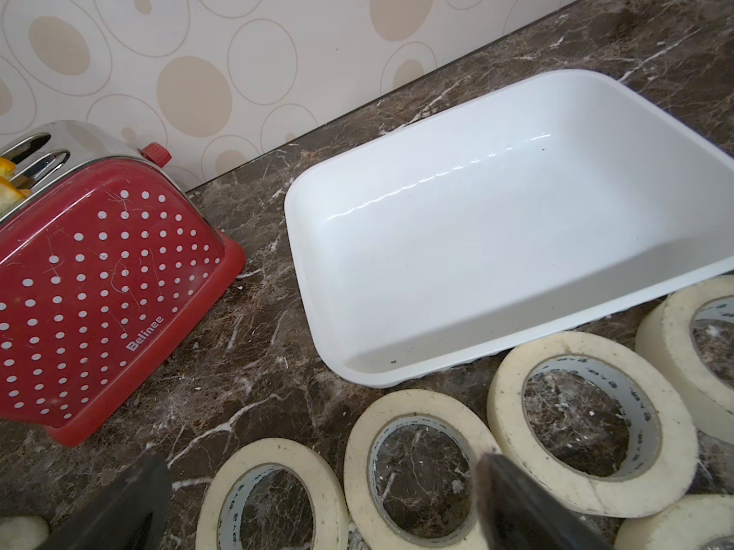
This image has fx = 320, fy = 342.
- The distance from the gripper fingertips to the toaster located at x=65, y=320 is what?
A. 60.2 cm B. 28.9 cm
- B. 28.9 cm
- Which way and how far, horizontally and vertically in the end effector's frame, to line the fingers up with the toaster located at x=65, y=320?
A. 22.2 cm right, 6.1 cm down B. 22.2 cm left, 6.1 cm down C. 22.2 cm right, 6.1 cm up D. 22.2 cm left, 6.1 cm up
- B. 22.2 cm left, 6.1 cm down
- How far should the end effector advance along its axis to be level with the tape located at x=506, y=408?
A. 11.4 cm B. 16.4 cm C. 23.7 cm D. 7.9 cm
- A. 11.4 cm
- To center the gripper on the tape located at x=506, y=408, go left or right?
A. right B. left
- A. right
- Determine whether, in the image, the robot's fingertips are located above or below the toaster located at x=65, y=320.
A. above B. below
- B. below
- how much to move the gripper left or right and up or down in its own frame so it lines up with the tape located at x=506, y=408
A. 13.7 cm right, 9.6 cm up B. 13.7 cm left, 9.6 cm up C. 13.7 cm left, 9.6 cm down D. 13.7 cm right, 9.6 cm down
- D. 13.7 cm right, 9.6 cm down
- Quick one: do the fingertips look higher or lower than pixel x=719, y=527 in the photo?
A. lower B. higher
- B. higher
